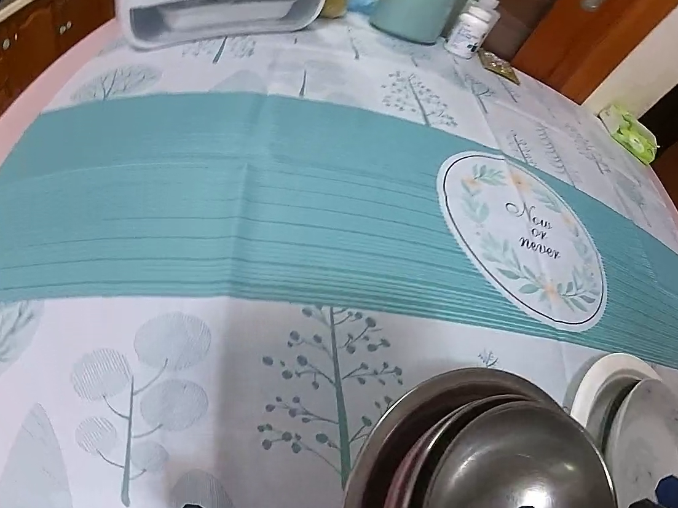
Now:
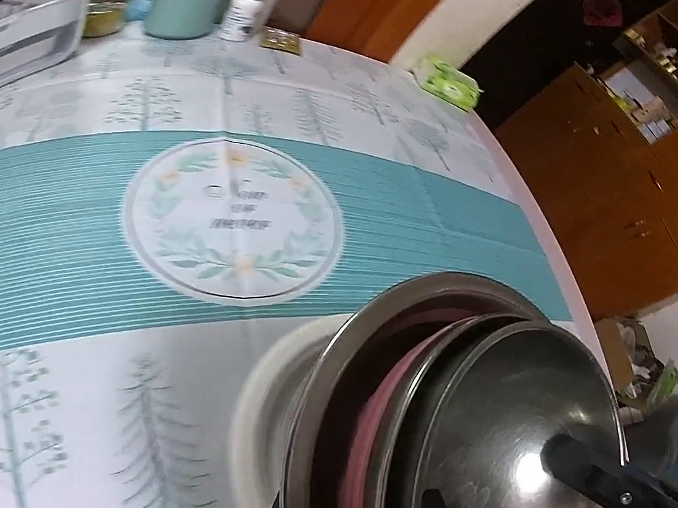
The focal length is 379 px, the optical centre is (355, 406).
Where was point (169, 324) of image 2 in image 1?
[504, 328]
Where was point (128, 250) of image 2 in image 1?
[457, 244]
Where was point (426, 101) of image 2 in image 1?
[618, 150]
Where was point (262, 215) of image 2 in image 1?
[552, 245]
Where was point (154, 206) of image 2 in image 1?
[468, 208]
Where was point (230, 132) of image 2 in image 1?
[505, 154]
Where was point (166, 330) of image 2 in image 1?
[502, 334]
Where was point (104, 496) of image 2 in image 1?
hidden
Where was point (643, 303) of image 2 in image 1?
out of view
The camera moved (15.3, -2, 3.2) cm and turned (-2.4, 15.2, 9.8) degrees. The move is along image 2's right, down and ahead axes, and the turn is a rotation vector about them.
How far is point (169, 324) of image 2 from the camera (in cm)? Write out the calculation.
In image 1: (504, 328)
Lens distortion: too large to triangulate
Depth by eye ≈ 23.3 cm
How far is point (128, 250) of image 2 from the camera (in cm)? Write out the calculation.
In image 1: (457, 244)
Lens distortion: too large to triangulate
Depth by eye ≈ 22.7 cm
